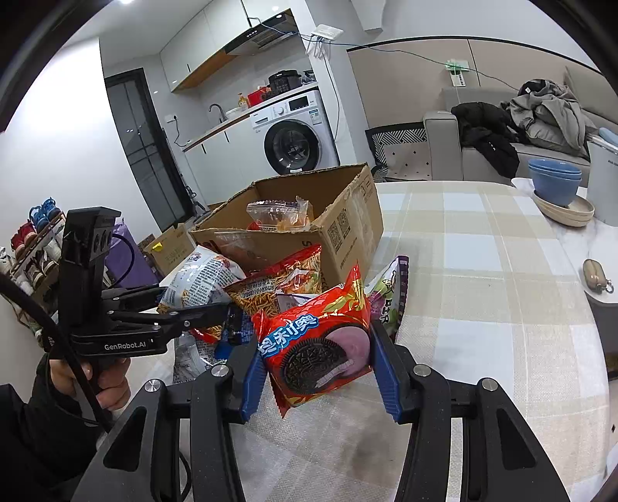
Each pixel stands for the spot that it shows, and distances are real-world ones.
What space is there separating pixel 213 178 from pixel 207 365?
255.1 cm

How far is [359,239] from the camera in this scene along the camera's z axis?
0.24 meters

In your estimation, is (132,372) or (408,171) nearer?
(132,372)

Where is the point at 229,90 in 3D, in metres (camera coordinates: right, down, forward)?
(-0.986, -1.934, 1.900)

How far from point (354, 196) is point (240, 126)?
6.691 ft

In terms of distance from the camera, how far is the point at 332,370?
100mm

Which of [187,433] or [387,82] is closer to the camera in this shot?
[187,433]

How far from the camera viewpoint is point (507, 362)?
0.13 meters

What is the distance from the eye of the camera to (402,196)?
0.41 m

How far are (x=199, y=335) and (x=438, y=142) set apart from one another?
1.33m

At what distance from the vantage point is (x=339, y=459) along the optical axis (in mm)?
122

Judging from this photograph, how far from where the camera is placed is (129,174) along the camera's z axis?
125.7 centimetres

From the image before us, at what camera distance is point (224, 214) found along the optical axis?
1.034 ft

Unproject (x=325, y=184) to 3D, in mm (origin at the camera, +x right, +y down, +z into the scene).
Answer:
(8, -115, 312)

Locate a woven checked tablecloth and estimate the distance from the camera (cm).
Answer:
[483, 270], 21.9 cm

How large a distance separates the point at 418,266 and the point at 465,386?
20.4cm

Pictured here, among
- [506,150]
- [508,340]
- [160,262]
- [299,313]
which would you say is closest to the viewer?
[299,313]

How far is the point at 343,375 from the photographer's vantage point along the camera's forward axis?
0.10m
